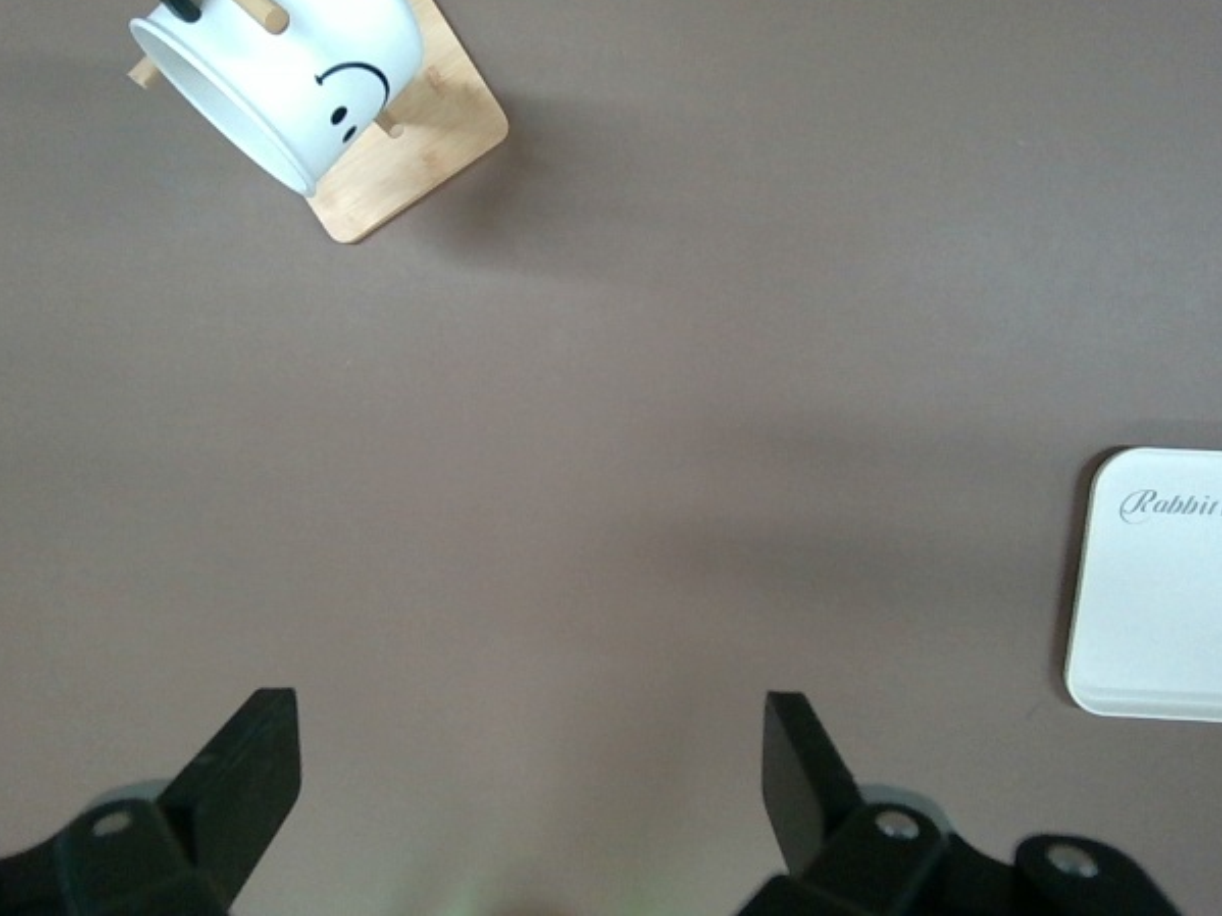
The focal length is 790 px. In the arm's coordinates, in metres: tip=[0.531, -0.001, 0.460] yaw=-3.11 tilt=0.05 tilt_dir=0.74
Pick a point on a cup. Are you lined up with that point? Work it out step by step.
Cup: at (292, 94)
Spot straight below the gripper: (593, 441)
Gap right in the image ≈ -0.110 m
Gap up in the image ≈ 0.182 m
Image right, in the arm's axes = (cos(yaw), sin(yaw)) = (cos(-3.11), sin(-3.11)) = (-1.000, -0.032)
Image up, in the arm's axes = (-sin(yaw), cos(yaw)) = (0.032, -1.000)
Move = gap right × image right + gap up × image up = -0.110 × (-1.000, -0.032) + 0.182 × (0.032, -1.000) = (0.116, -0.178) m
New position = tip + move = (0.531, -0.001) + (0.116, -0.178) = (0.647, -0.179) m
Distance to move = √(0.116² + (-0.178)²) = 0.212 m
Lined up (within 0.02 m)? 0.212 ≥ 0.02, so no
